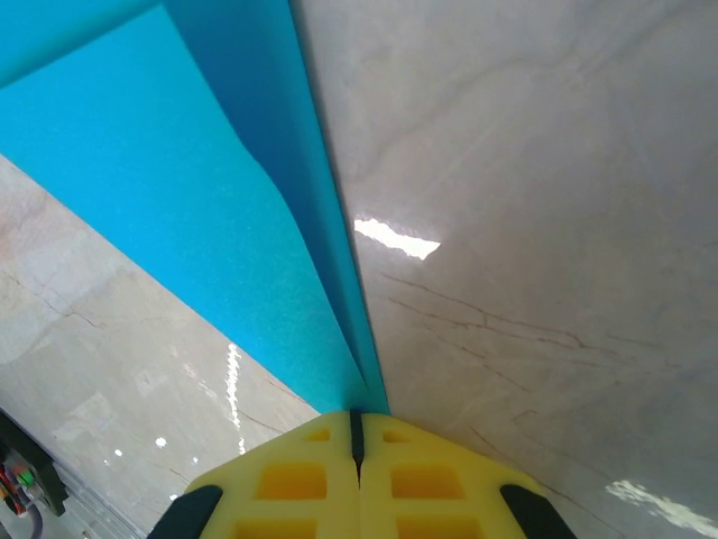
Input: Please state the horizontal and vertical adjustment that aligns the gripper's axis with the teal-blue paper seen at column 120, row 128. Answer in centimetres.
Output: 4.6 centimetres to the left, then 6.0 centimetres up
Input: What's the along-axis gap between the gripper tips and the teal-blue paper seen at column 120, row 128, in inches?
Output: about 0.7 inches
